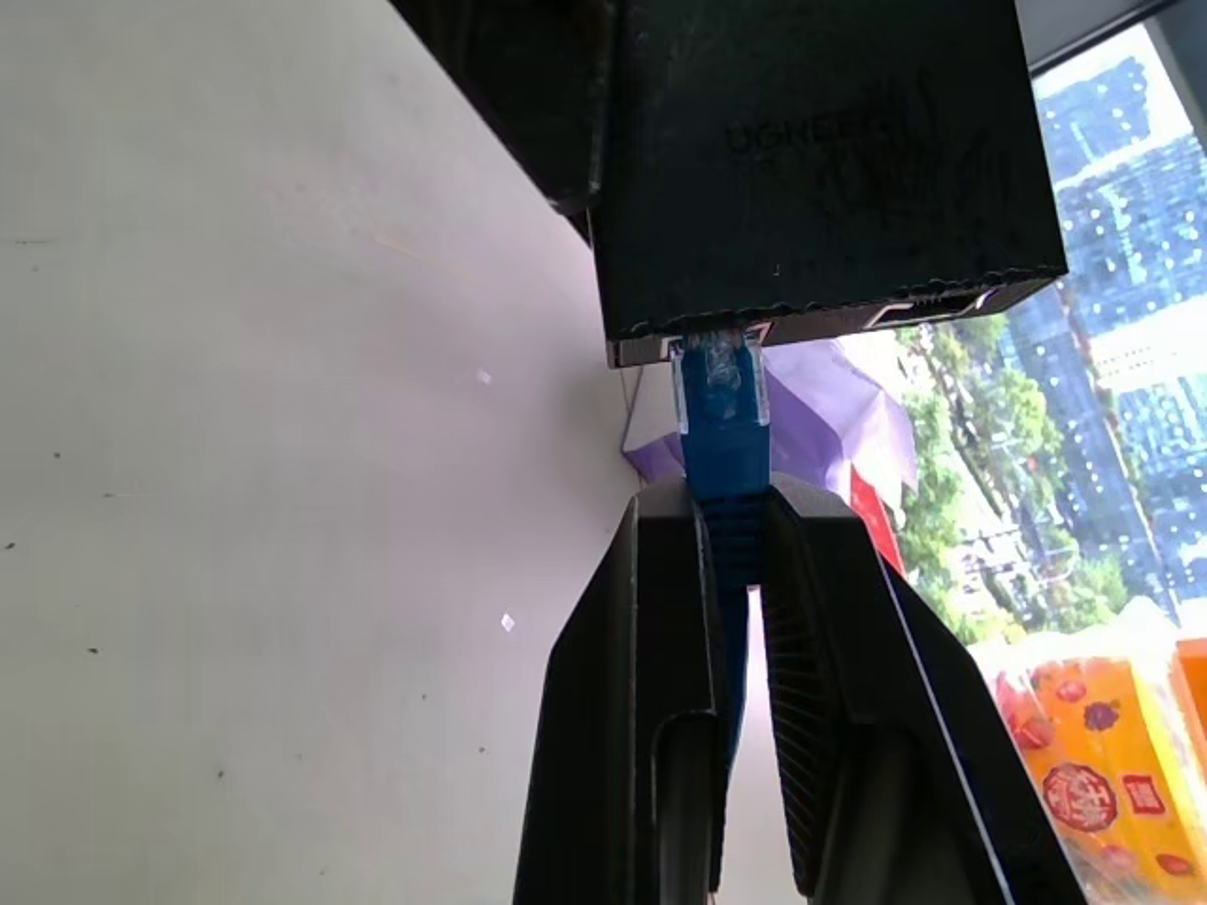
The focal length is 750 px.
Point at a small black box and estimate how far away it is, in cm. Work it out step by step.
Position in the image: (826, 170)
Edge pixels: (602, 187), (1037, 124)
Span in the image = √((1037 − 602)² + (187 − 124)²) = 440 px
Actual span ≈ 4.6 cm
Distance = focal length × actual span / span in the image = 750 × 4.6 / 440 = 7.8 cm
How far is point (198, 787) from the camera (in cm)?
16.7
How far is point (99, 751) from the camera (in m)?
0.15
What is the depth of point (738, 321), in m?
0.08
